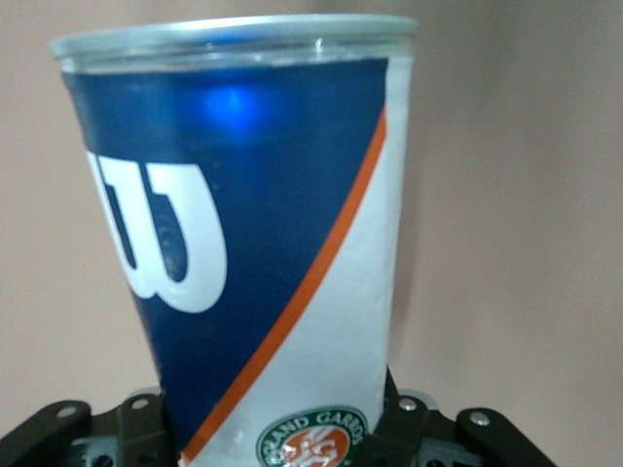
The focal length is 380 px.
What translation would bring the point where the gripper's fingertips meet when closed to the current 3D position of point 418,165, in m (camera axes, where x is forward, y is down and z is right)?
(0.090, -0.111, 0.080)

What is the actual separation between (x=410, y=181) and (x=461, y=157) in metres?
0.037

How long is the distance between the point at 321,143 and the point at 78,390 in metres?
0.324

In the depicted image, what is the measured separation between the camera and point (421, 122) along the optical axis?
25.1 centimetres

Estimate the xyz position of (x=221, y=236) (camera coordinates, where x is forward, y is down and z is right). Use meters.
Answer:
(0.064, 0.000, -0.016)

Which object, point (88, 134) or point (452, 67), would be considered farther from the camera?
point (452, 67)

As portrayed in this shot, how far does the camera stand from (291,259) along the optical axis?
2.64 inches

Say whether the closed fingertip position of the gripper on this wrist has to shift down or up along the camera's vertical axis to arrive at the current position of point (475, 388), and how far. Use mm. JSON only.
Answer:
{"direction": "down", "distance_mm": 45}

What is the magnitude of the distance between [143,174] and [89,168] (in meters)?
0.256

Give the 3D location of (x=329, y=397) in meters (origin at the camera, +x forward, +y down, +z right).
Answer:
(0.083, 0.035, 0.003)

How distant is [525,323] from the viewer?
0.259m

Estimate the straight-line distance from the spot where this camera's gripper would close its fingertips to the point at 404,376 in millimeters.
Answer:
134

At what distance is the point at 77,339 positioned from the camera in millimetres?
286

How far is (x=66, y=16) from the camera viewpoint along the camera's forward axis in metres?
0.263

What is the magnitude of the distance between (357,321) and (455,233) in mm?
200

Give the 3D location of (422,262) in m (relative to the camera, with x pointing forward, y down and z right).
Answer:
(0.260, 0.017, 0.075)

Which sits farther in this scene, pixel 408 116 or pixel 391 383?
pixel 408 116

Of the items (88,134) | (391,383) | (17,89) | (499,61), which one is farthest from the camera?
(17,89)

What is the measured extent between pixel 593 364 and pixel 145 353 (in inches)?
12.64

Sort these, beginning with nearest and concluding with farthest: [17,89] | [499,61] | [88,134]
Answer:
[88,134] < [499,61] < [17,89]

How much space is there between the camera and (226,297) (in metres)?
0.069

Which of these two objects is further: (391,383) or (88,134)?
(391,383)

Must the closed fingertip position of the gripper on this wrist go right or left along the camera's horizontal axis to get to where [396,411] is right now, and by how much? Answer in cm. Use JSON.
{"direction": "right", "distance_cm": 3.4}

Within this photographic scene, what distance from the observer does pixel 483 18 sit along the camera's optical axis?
242 mm

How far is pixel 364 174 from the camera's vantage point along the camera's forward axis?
66 mm

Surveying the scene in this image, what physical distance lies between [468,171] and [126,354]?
282 mm

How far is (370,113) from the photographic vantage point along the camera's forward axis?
0.062 m
